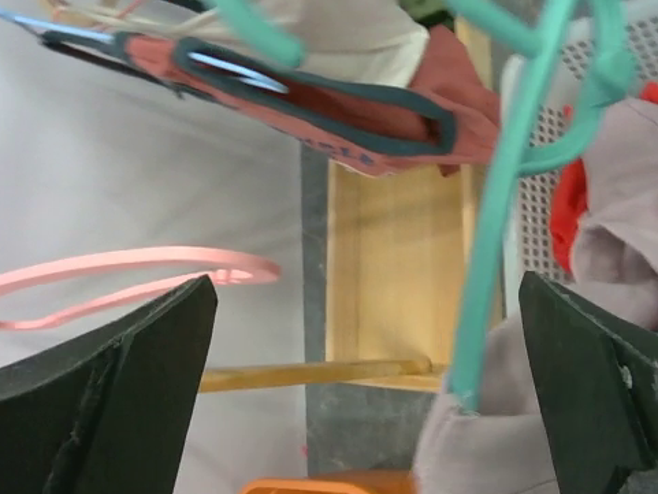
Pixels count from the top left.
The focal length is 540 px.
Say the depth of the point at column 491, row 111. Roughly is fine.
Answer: 564 mm
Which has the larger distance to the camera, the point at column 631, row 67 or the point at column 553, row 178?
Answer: the point at column 553, row 178
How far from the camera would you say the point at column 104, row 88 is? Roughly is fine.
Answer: 710 mm
